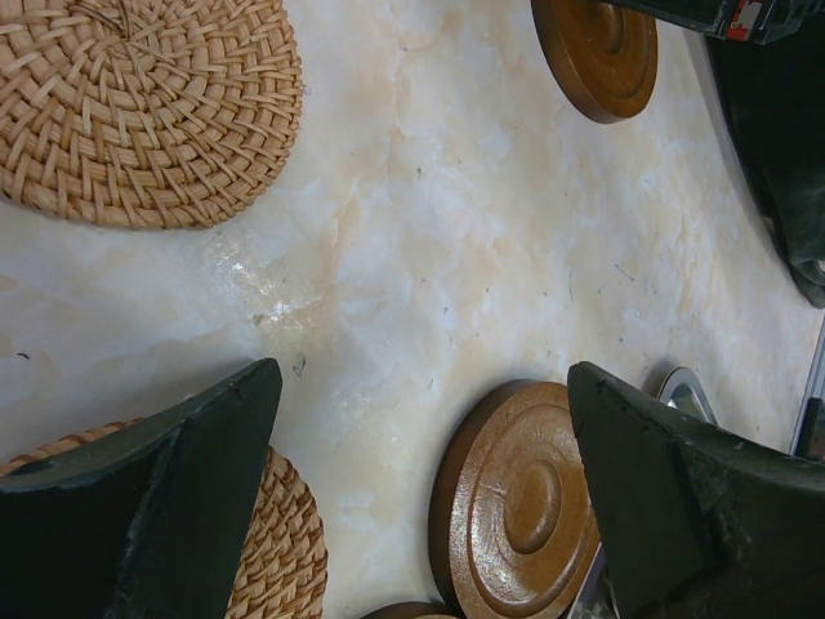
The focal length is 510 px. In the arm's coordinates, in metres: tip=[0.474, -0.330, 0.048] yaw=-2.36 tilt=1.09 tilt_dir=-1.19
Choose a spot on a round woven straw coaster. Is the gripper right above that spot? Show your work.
Round woven straw coaster: pixel (150, 112)
Spot straight below the gripper: (366, 372)
Gap right in the image ≈ -0.072 m
Gap up in the image ≈ 0.068 m
Image right, in the arm's axes = (cos(yaw), sin(yaw)) = (cos(-2.36), sin(-2.36)) = (-0.710, -0.704)
Image up, in the arm's axes = (-sin(yaw), cos(yaw)) = (0.704, -0.710)
Move = gap right · image right + gap up · image up = -0.072 · (-0.710, -0.704) + 0.068 · (0.704, -0.710) = (0.099, 0.002) m
New position = tip + move = (0.474, -0.330) + (0.099, 0.002) = (0.573, -0.328) m
Distance to move = √(0.099² + 0.002²) = 0.099 m
Lined up (within 0.02 m)? 0.099 ≥ 0.02, so no
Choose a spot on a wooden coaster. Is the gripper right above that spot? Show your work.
Wooden coaster: pixel (513, 534)
Spot straight below the gripper: (366, 372)
Gap right in the image ≈ 0.072 m
Gap up in the image ≈ -0.070 m
Image right, in the arm's axes = (cos(yaw), sin(yaw)) = (cos(-2.36), sin(-2.36)) = (-0.710, -0.704)
Image up, in the arm's axes = (-sin(yaw), cos(yaw)) = (0.704, -0.710)
Move = gap right · image right + gap up · image up = 0.072 · (-0.710, -0.704) + (-0.070) · (0.704, -0.710) = (-0.100, -0.001) m
New position = tip + move = (0.474, -0.330) + (-0.100, -0.001) = (0.374, -0.331) m
Distance to move = √((-0.100)² + (-0.001)²) = 0.100 m
Lined up (within 0.02 m)? 0.100 ≥ 0.02, so no
